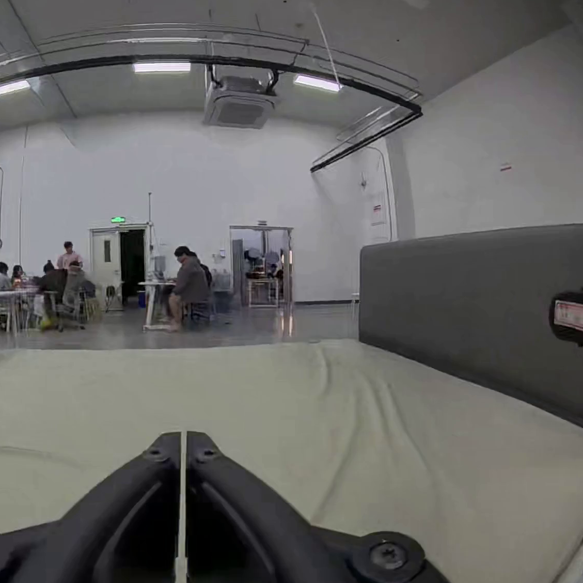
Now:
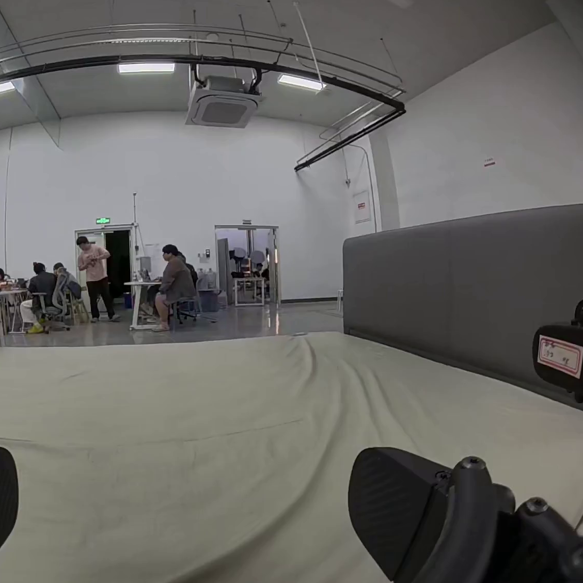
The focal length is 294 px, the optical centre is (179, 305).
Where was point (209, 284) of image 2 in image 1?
[223, 285]
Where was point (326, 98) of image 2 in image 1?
[342, 99]
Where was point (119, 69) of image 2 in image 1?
[135, 68]
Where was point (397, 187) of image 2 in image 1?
[413, 190]
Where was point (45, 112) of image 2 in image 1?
[60, 111]
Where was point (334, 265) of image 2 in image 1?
[350, 269]
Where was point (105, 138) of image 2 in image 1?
[120, 137]
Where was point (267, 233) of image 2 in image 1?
[282, 234]
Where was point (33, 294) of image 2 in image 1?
[44, 292]
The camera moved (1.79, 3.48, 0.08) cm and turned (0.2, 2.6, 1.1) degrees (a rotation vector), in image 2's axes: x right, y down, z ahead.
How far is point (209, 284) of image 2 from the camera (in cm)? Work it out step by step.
In image 1: (223, 285)
Lens distortion: small
Without the rotation = (223, 285) rotated by (-0.2, -2.6, -1.1) degrees = (209, 285)
Disparity in y = 285 − 284 = 1 px, too small to triangulate
Estimated depth ≈ 695.0 cm
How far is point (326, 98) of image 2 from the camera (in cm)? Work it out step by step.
In image 1: (342, 99)
Lens distortion: too large to triangulate
Estimated depth ≈ 565.4 cm
